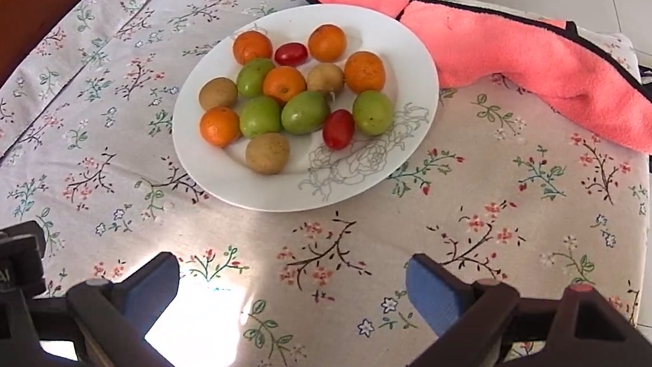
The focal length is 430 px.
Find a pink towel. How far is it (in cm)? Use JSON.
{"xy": [576, 77], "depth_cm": 25.9}
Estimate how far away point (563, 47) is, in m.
0.260
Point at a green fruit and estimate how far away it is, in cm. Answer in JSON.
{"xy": [305, 111], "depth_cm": 28.9}
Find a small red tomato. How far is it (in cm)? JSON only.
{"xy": [341, 124], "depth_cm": 28.2}
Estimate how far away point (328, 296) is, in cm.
24.3
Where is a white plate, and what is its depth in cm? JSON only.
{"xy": [318, 175], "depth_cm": 27.8}
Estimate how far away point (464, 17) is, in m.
0.305
